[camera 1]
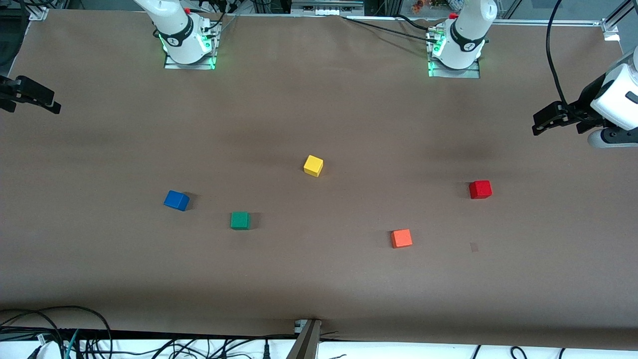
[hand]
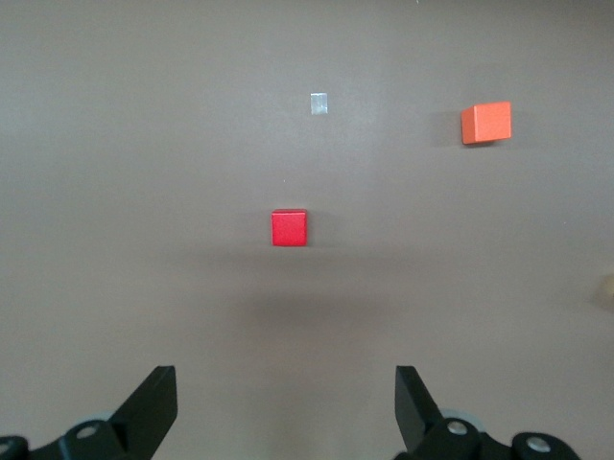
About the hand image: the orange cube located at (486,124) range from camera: 51.0 centimeters
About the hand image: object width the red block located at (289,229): 5.1 centimeters
